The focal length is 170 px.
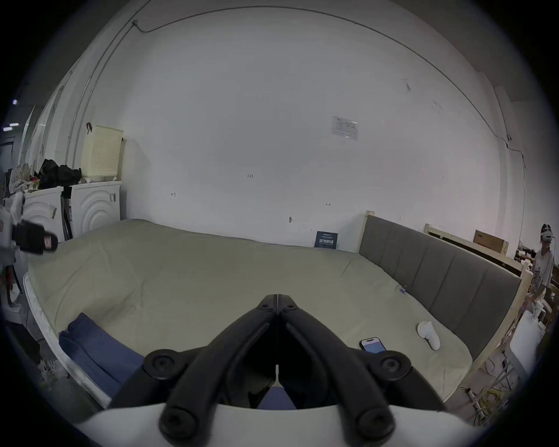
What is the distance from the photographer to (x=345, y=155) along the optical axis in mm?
1160

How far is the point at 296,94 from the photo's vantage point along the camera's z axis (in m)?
1.05

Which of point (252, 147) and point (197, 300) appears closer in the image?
point (197, 300)

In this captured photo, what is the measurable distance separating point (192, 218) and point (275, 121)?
3.305ft

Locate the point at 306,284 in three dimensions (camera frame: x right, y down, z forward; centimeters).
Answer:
(11.8, 26.6, 68.6)

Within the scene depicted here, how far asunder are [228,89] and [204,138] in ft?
1.53

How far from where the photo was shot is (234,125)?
1.10 meters

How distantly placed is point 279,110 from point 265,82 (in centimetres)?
29.7

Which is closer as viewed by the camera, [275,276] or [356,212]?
[275,276]

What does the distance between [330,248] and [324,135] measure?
35.57 inches

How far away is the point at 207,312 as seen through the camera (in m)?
0.43

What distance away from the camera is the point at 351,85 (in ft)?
3.36

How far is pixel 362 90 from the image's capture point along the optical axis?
102.9cm

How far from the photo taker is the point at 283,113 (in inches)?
42.74

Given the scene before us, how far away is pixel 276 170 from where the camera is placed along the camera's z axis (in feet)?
3.86

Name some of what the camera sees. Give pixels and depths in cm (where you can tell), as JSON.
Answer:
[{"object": "grey headboard", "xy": [438, 280]}, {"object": "phone", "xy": [373, 345], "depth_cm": 35.1}, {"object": "person", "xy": [542, 262]}]

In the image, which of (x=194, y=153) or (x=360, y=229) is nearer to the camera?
(x=194, y=153)

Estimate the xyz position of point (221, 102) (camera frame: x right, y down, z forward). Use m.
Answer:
(-0.468, -0.976, 1.046)
